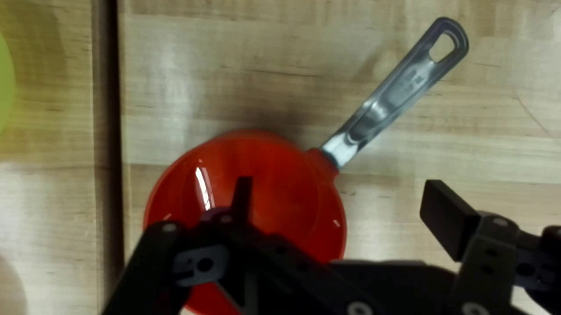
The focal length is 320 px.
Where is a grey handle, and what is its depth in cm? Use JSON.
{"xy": [417, 72], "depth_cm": 13.6}
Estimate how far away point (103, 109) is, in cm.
17.8
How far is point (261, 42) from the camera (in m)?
0.172
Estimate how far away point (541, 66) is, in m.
0.178
